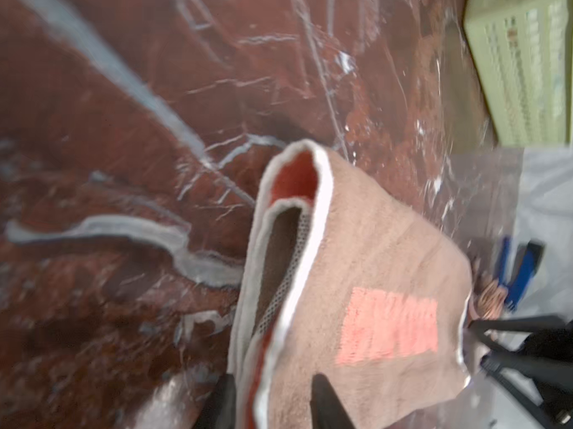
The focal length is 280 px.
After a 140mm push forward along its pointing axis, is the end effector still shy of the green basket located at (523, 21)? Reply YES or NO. YES
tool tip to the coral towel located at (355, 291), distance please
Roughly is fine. 70mm
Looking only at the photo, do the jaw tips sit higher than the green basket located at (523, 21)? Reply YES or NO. NO
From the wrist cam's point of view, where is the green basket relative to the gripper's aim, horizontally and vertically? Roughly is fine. right by 239mm, then up by 134mm
